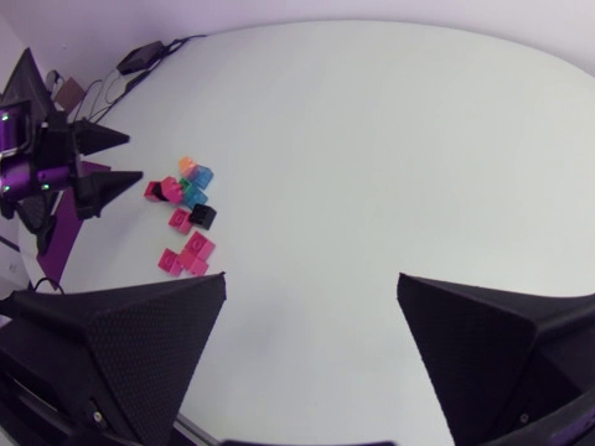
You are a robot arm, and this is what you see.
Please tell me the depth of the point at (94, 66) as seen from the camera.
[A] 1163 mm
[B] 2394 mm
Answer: [A]
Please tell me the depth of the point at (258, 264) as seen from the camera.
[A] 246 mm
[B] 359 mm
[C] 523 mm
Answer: [B]
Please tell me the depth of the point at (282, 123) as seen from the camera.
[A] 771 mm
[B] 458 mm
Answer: [B]
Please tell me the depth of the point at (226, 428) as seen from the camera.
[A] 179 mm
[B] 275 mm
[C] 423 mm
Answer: [B]
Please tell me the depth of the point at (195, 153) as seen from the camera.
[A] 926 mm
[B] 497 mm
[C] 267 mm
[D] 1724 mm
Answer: [B]
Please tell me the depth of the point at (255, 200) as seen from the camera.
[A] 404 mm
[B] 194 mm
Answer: [A]
